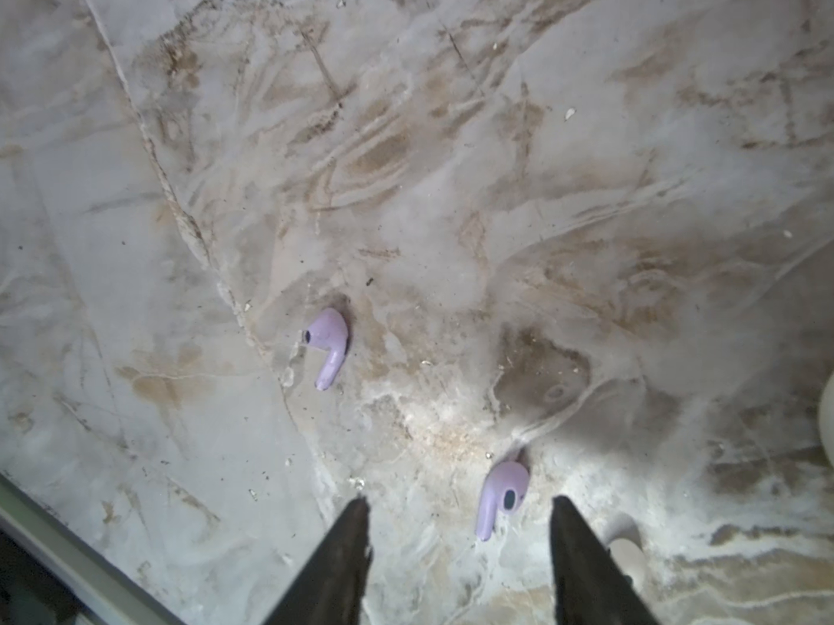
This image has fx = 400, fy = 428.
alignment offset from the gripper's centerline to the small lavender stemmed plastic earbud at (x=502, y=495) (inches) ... right 0.7 / down 1.5
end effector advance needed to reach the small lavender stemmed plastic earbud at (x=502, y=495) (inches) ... 1.4
